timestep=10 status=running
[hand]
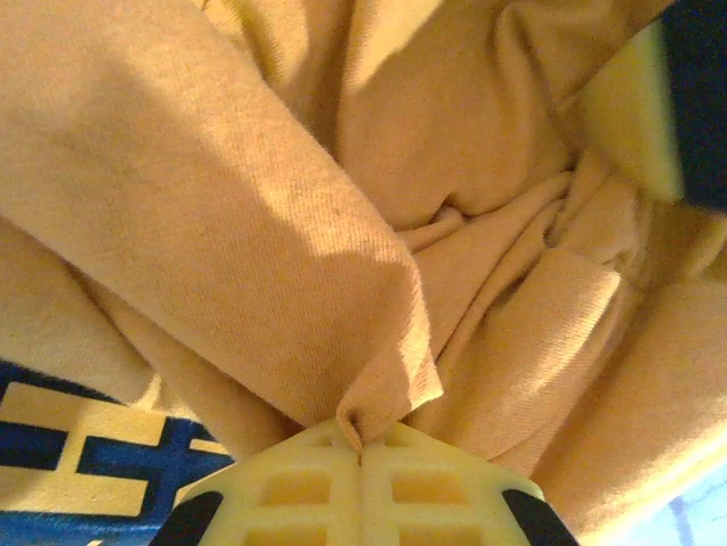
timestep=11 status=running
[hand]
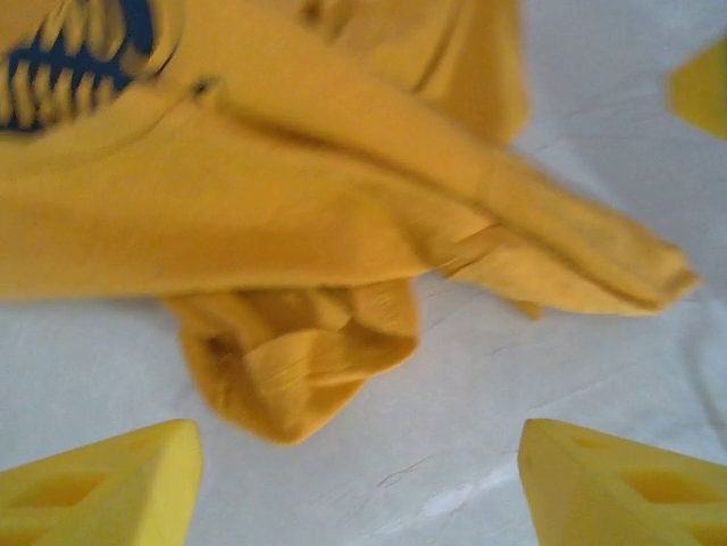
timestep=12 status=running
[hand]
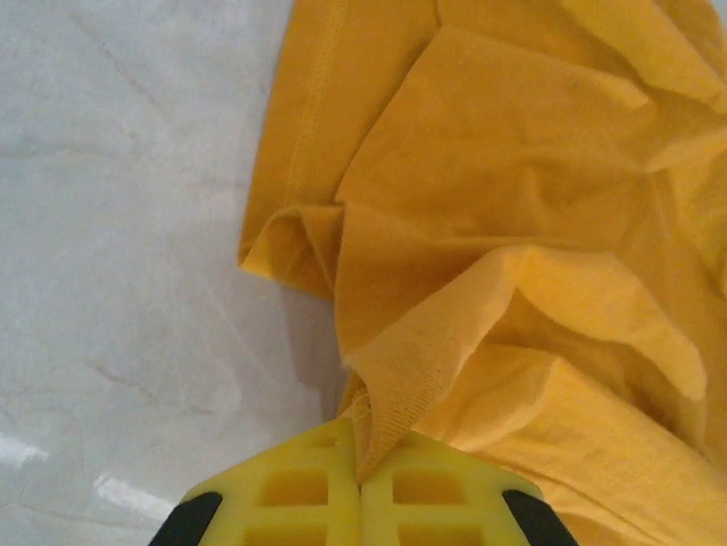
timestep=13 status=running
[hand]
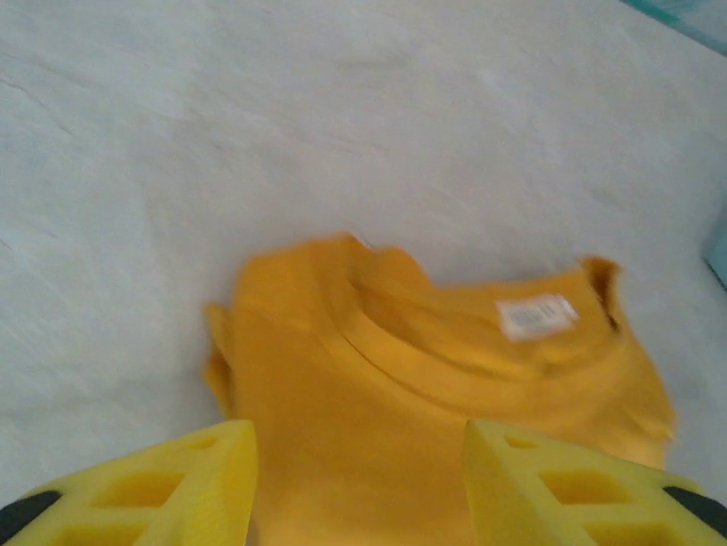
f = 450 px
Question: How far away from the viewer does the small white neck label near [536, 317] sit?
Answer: 8.5 inches.

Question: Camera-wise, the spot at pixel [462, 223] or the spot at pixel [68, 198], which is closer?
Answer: The spot at pixel [68, 198].

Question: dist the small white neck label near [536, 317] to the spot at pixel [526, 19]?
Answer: 9.4 inches.

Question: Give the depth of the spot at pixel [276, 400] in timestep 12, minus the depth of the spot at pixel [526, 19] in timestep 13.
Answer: -5.5 inches.

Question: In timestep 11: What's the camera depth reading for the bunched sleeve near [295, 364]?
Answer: 8.1 inches.

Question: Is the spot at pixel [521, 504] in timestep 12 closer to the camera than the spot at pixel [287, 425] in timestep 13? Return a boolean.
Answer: True

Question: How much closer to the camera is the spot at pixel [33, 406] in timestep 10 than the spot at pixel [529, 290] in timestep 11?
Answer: 5.7 inches.

